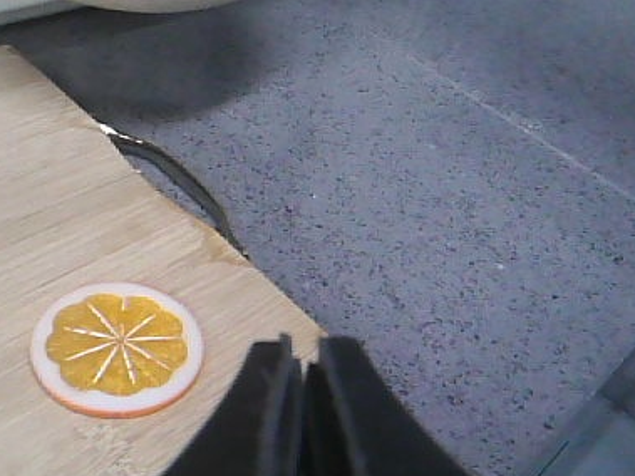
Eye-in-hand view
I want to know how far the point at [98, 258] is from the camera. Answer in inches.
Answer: 13 inches
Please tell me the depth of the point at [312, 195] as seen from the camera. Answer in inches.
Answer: 16 inches
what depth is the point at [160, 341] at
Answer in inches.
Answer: 11 inches
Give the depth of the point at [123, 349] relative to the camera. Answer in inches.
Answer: 11 inches
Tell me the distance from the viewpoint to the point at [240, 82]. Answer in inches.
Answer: 18 inches
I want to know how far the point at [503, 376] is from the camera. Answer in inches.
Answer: 13 inches
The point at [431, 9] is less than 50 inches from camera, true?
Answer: yes
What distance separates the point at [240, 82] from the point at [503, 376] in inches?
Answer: 9 inches
